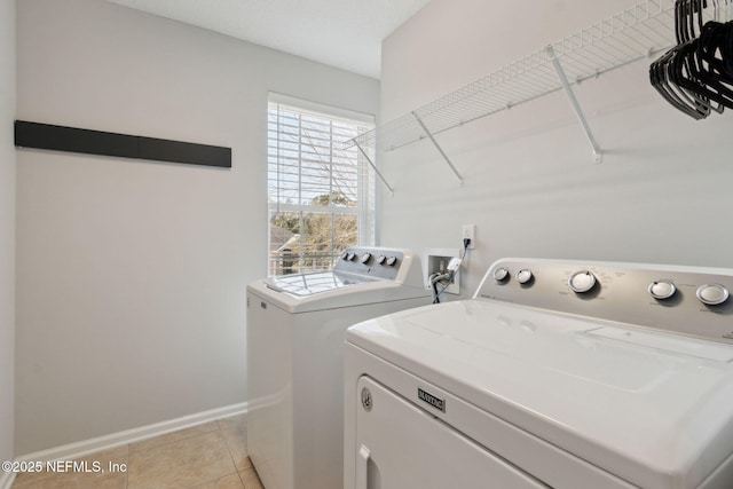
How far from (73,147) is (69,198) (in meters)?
0.27

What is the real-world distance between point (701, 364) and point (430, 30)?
1.90 meters

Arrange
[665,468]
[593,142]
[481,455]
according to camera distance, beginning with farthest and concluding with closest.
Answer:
[593,142]
[481,455]
[665,468]

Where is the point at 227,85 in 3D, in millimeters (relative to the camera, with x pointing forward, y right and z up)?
(2205, -894, 1023)

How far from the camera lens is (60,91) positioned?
1788mm

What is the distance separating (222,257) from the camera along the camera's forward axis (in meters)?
2.21

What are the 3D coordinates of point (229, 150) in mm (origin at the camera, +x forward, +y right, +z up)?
(2205, -879, 603)

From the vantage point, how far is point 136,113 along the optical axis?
77.2 inches

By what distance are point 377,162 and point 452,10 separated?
3.26 ft

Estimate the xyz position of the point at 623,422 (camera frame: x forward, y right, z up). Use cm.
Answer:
(44, 33, -23)

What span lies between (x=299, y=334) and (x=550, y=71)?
4.36ft

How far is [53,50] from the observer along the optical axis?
69.7 inches

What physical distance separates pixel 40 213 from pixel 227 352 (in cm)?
124

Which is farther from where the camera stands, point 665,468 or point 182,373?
point 182,373

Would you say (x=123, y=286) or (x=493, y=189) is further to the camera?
(x=123, y=286)

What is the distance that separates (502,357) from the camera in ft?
2.16

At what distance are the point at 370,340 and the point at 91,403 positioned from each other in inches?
76.7

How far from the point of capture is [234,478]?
5.52ft

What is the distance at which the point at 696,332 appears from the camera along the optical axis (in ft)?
2.46

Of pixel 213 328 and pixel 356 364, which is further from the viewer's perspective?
pixel 213 328

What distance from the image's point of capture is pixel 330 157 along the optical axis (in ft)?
8.66

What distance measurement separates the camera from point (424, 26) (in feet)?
6.29

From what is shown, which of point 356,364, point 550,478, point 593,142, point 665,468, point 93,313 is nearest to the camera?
point 665,468
